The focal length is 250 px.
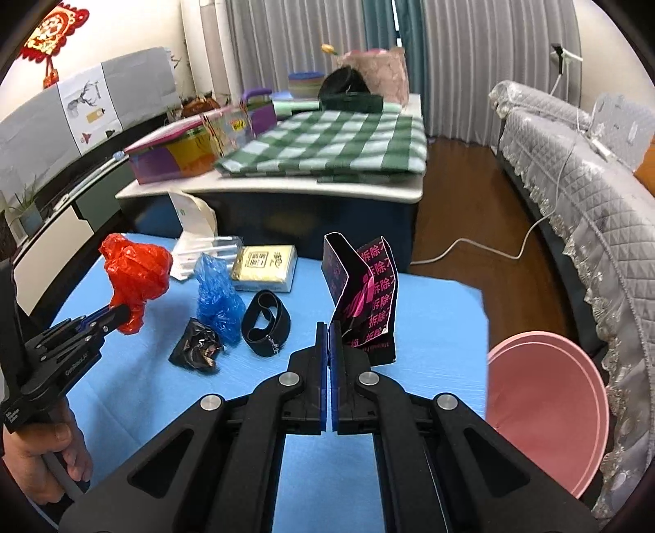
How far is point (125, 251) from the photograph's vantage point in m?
0.18

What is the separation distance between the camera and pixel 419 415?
0.224ft

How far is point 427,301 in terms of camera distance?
0.25 metres

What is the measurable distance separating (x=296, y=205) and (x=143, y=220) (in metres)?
0.36

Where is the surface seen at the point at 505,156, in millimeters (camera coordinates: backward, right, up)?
(-1021, 977, 618)

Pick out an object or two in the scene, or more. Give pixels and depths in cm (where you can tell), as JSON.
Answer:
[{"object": "blue plastic bag", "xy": [216, 295], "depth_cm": 22.4}, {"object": "yellow packet", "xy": [266, 262], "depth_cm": 28.0}, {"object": "pink bin", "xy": [544, 410]}, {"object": "white bag", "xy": [196, 233], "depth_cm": 34.1}, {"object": "grey sofa", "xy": [573, 172]}, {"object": "crumpled black bag", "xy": [196, 349], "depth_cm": 21.5}]

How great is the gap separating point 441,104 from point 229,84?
1621 millimetres

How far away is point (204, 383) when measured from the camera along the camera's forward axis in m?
0.21

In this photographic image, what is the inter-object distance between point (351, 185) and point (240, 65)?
226.3 centimetres

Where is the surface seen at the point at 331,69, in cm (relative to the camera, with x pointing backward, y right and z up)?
(-150.3, 3.6, 155.5)

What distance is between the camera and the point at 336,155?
272 mm

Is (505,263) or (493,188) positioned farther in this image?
(493,188)

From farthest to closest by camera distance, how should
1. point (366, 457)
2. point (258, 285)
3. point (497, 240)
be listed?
point (497, 240) > point (258, 285) > point (366, 457)

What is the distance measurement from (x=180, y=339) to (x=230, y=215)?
0.554ft

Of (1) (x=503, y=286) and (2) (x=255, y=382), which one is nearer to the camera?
(2) (x=255, y=382)

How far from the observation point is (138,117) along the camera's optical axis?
100.0 centimetres

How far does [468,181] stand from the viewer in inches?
42.52

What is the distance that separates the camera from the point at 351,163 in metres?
0.23
